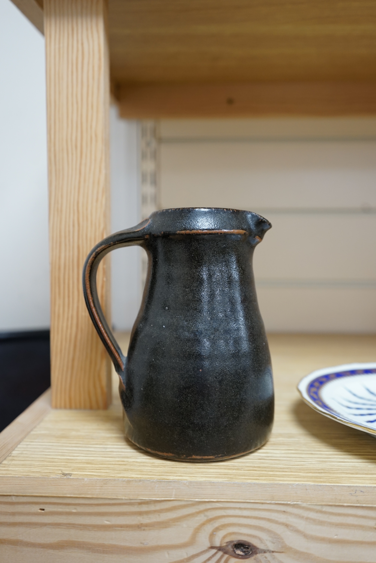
<question>Tell me how far it is between the black glazed jug seen at x=193, y=336 and the jug handle seen at x=92, y=290.
[A] 0.12 meters
[B] 0.08 meters
[C] 0.06 meters</question>
<answer>[B] 0.08 meters</answer>
<question>Need depth of the jug handle from the camera.
[A] 0.39 meters
[B] 0.10 meters
[C] 0.15 meters
[D] 0.25 meters</question>
<answer>[A] 0.39 meters</answer>
<question>I'd like the distance from the camera to the black glazed jug seen at x=193, y=336.
[A] 0.17 meters
[B] 0.36 meters
[C] 0.04 meters
[D] 0.08 meters</question>
<answer>[B] 0.36 meters</answer>
